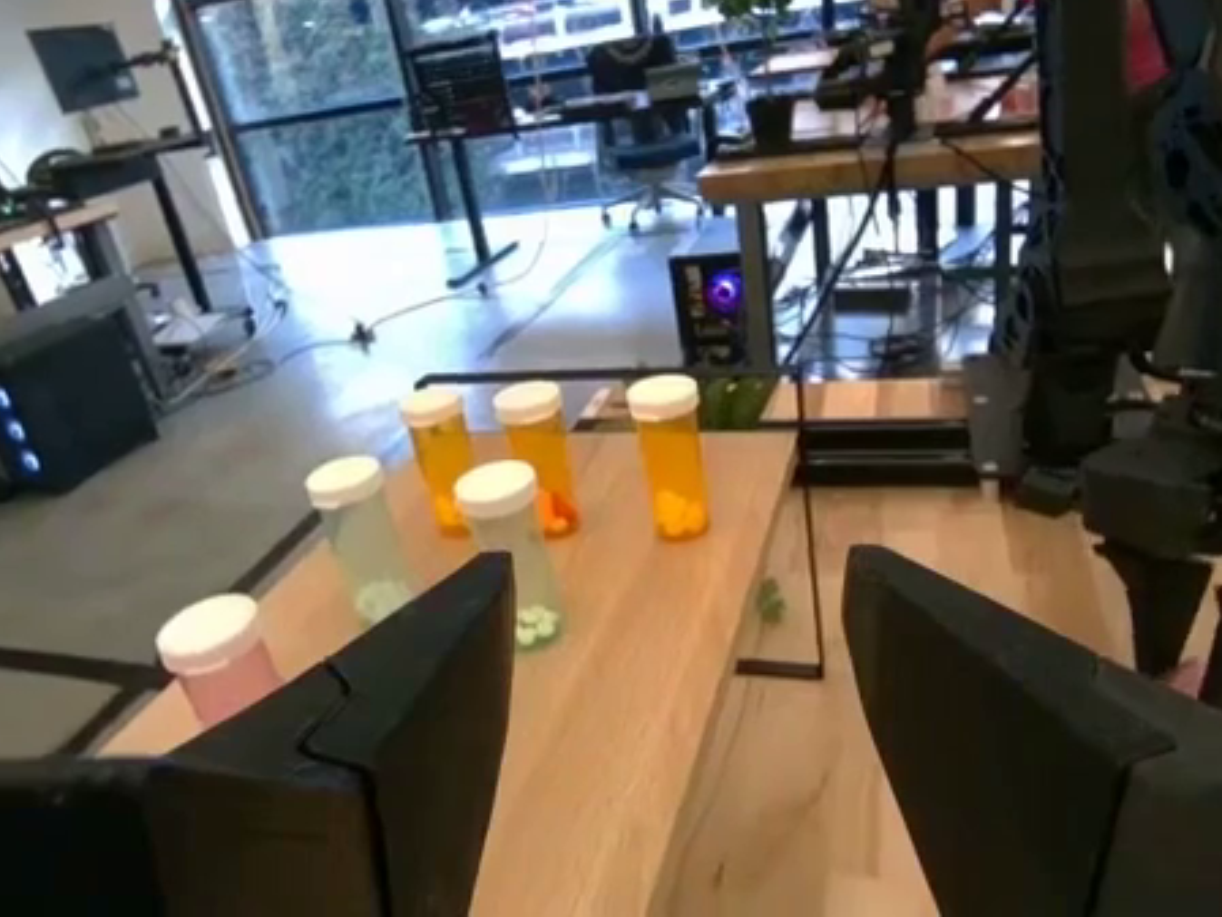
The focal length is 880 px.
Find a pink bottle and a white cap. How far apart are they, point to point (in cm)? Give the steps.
Pink bottle: at (216, 657), depth: about 22.8 cm
White cap: at (499, 485), depth: about 28.1 cm
Offset in the image plane: about 8.0 cm
Depth offset = 28.1 - 22.8 = 5.3 cm
Total distance = sqrt(offset in the image plane^2 + depth offset^2) = sqrt(8.0^2 + 5.3^2) = 9.6 cm
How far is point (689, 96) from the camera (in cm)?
412.7
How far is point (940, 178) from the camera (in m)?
1.739
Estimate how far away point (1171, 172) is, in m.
0.382
